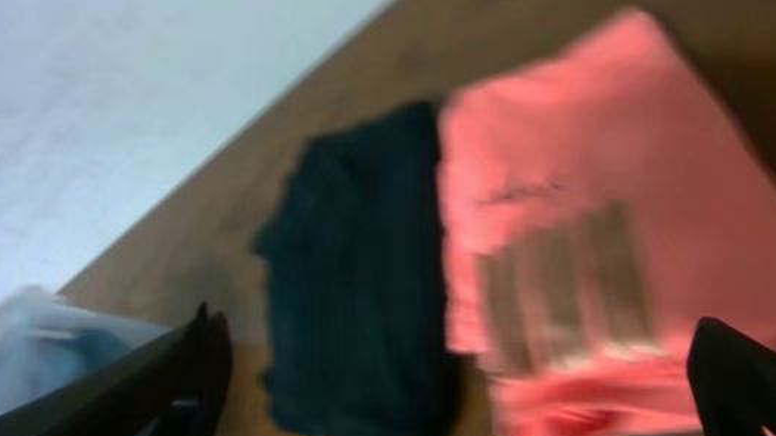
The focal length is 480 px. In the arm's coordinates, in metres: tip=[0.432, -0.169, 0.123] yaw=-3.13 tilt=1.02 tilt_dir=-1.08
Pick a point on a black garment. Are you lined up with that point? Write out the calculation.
Black garment: pixel (361, 379)
Where the gripper would land if lowered vertically: (619, 371)
Error right in the image ≈ -0.152 m
Error up in the image ≈ 0.001 m
Image right, in the arm's axes = (cos(yaw), sin(yaw)) = (cos(-3.13), sin(-3.13)) = (-1.000, -0.012)
Image up, in the arm's axes = (-sin(yaw), cos(yaw)) = (0.012, -1.000)
Move = error right × image right + error up × image up = -0.152 × (-1.000, -0.012) + 0.001 × (0.012, -1.000) = (0.152, 0.001) m
Goal = tip + move = (0.432, -0.169) + (0.152, 0.001) = (0.584, -0.168) m
Distance to move = √(0.152² + 0.001²) = 0.152 m
Lined up (within 0.02 m)? 0.152 ≥ 0.02, so no
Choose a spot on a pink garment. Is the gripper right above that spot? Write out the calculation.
Pink garment: pixel (592, 131)
Where the gripper would land if lowered vertically: (619, 371)
Error right in the image ≈ -0.001 m
Error up in the image ≈ 0.095 m
Image right, in the arm's axes = (cos(yaw), sin(yaw)) = (cos(-3.13), sin(-3.13)) = (-1.000, -0.012)
Image up, in the arm's axes = (-sin(yaw), cos(yaw)) = (0.012, -1.000)
Move = error right × image right + error up × image up = -0.001 × (-1.000, -0.012) + 0.095 × (0.012, -1.000) = (0.002, -0.095) m
Goal = tip + move = (0.432, -0.169) + (0.002, -0.095) = (0.434, -0.264) m
Distance to move = √(0.002² + (-0.095)²) = 0.095 m
Lined up (within 0.02 m)? 0.095 ≥ 0.02, so no
